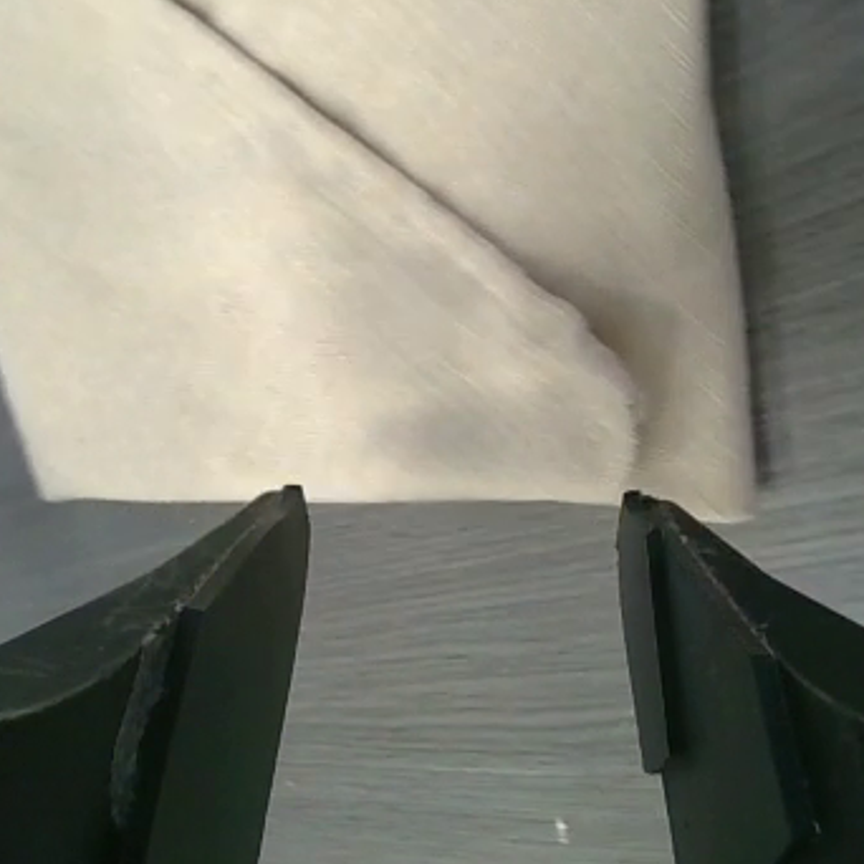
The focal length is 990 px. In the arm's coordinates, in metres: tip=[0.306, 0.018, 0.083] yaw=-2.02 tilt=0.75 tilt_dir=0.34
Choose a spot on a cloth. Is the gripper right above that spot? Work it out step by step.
Cloth: at (312, 112)
Where the gripper would land: (608, 420)
Error right in the picture ≈ -0.084 m
Error up in the picture ≈ 0.050 m
Picture right, in the arm's axes = (cos(yaw), sin(yaw)) = (cos(-2.02), sin(-2.02)) = (-0.434, -0.901)
Picture up, in the arm's axes = (-sin(yaw), cos(yaw)) = (0.901, -0.434)
Move = error right × picture right + error up × picture up = -0.084 × (-0.434, -0.901) + 0.050 × (0.901, -0.434) = (0.082, 0.054) m
Goal = tip + move = (0.306, 0.018) + (0.082, 0.054) = (0.388, 0.072) m
Distance to move = √(0.082² + 0.054²) = 0.098 m
Lined up (within 0.02 m)? 0.098 ≥ 0.02, so no
